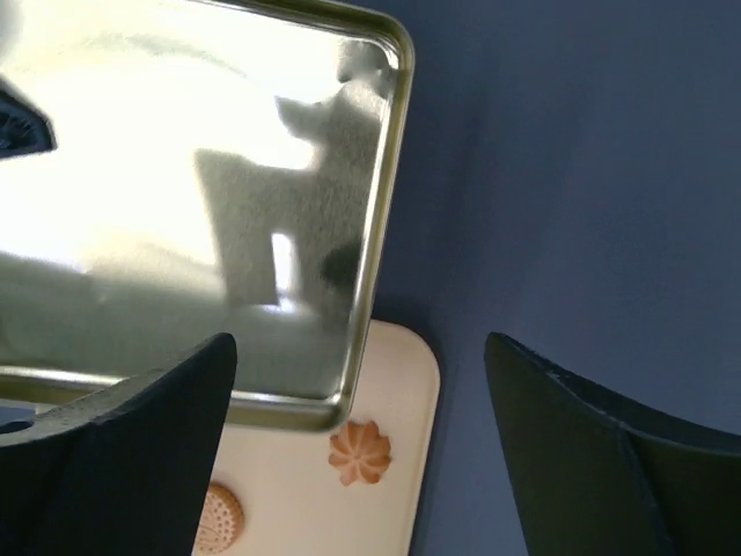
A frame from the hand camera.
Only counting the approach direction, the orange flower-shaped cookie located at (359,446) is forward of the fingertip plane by 28mm.
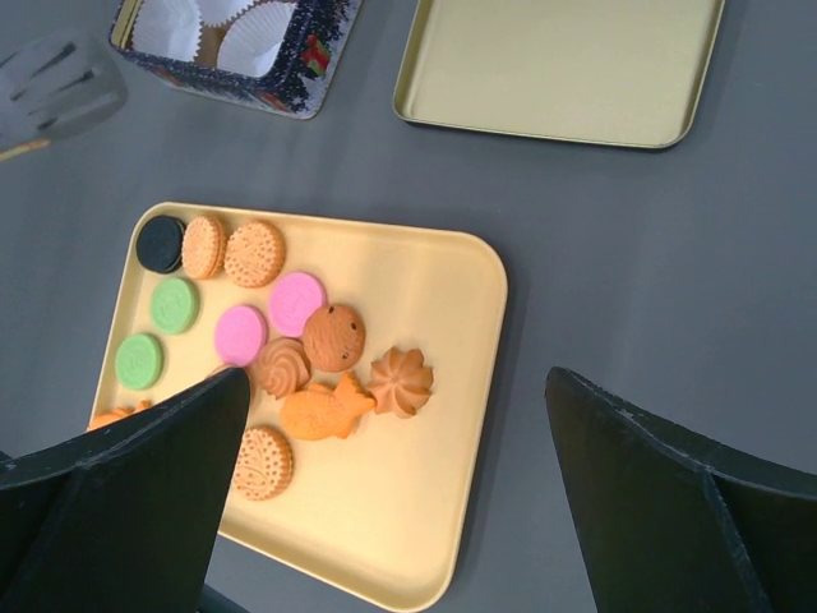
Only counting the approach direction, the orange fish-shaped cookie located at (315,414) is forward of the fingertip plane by 72mm.
